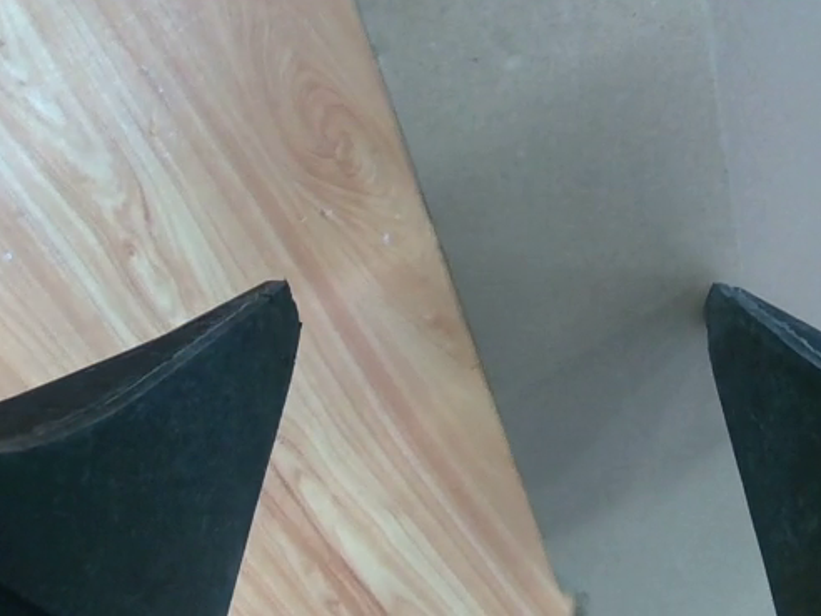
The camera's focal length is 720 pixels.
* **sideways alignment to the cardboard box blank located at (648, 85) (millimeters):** right by 32
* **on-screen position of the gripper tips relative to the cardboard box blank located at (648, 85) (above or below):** below
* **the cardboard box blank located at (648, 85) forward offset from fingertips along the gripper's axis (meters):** 0.02
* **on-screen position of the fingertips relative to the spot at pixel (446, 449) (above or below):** above
